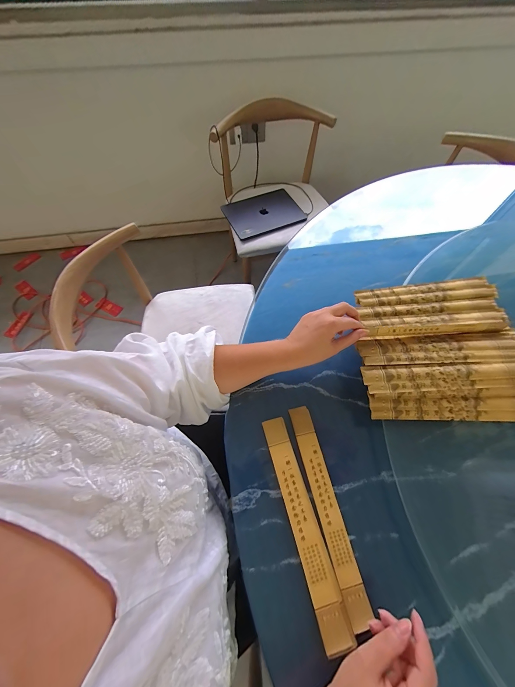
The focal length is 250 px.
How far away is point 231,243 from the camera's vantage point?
1.57 meters

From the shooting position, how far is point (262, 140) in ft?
4.28

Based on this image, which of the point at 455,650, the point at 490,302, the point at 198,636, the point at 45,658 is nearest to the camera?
the point at 45,658

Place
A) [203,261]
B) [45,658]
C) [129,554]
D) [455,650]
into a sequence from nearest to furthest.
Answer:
1. [45,658]
2. [129,554]
3. [455,650]
4. [203,261]

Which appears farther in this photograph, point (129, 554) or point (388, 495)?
point (388, 495)

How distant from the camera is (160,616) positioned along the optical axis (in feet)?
0.67

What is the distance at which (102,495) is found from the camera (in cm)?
20.2

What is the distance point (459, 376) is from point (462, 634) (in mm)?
318

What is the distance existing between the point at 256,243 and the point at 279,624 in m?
1.08

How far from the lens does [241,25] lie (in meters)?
0.98

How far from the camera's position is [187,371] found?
1.261 ft

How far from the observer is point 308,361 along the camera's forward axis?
1.276ft

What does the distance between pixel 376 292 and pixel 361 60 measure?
1.51 m

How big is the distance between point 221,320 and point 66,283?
434 millimetres

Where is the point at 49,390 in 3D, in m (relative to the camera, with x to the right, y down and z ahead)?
(-0.175, 0.039, 0.214)

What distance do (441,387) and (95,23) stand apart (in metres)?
1.76

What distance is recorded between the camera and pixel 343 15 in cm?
106.6

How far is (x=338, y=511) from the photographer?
0.36 meters

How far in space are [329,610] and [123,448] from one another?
31.5 cm

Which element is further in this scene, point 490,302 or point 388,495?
point 490,302

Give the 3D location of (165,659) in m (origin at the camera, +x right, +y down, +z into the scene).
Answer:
(-0.071, 0.244, 0.197)

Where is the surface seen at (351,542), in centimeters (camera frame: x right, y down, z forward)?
(12.8, 27.2, 34.9)

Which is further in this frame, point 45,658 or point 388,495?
point 388,495
